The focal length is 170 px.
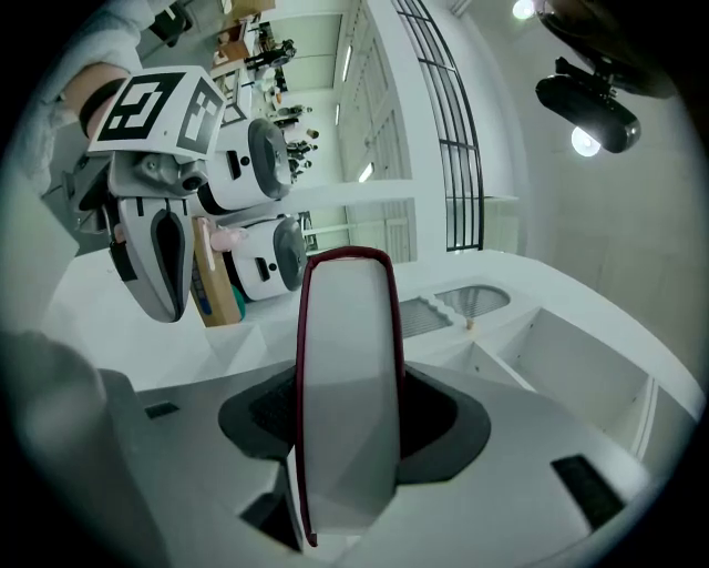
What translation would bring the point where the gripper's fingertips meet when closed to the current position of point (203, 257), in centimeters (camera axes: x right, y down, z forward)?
(-75.2, -17.1, 56.9)

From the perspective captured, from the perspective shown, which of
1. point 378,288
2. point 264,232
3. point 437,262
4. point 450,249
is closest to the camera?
point 378,288

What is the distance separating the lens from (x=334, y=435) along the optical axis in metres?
0.06

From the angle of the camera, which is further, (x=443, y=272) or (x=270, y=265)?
(x=443, y=272)

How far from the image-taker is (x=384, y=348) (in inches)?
3.11

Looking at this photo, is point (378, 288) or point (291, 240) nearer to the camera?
point (378, 288)

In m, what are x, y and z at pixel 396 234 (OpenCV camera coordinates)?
(0.710, -0.793, 2.754)

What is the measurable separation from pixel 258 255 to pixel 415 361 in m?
1.05

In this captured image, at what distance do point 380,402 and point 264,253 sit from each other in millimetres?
1121

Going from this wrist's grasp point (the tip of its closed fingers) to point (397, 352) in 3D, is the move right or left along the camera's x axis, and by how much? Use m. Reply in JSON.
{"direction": "right", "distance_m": 0.029}

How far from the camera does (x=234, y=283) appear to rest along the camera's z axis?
1030mm

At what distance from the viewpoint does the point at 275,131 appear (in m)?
0.77

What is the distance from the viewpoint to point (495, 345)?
0.34m

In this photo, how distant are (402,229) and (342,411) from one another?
2.68 m

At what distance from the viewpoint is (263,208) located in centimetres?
135.4

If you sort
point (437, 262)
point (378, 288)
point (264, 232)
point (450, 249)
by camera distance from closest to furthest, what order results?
point (378, 288) < point (264, 232) < point (437, 262) < point (450, 249)

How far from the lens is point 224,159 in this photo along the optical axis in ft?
2.12

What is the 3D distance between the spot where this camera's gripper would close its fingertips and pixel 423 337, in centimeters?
30.3

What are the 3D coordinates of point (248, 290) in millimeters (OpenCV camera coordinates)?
(-735, 61, 1062)

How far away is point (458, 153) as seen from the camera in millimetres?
1886

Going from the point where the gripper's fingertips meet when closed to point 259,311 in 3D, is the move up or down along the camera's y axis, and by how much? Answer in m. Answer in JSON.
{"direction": "down", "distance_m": 0.170}

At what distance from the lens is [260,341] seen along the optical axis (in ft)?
1.68

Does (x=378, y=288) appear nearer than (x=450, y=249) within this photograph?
Yes

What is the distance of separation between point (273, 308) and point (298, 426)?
4.142ft

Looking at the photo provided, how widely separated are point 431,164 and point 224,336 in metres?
2.50

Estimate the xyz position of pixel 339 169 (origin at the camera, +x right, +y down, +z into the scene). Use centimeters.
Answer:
(-45.8, -352.2, 470.8)

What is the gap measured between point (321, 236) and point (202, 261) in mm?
5467
